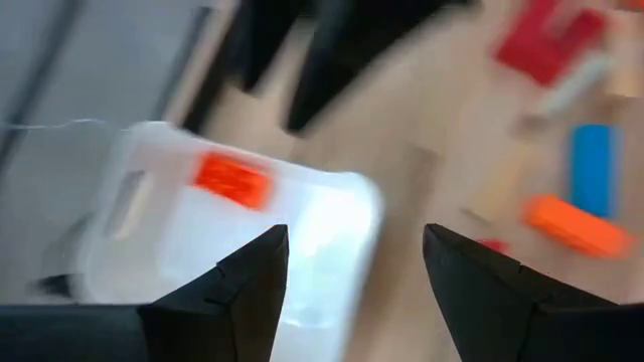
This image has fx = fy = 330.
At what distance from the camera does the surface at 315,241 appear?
About 294 millimeters
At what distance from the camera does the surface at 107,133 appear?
About 1317 millimeters
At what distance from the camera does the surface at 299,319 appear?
About 283 millimeters
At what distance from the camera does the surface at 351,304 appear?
About 285 millimeters
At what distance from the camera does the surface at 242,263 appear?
About 76 millimeters
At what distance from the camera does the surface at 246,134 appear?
About 323 millimeters
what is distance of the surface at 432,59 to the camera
About 312 millimeters
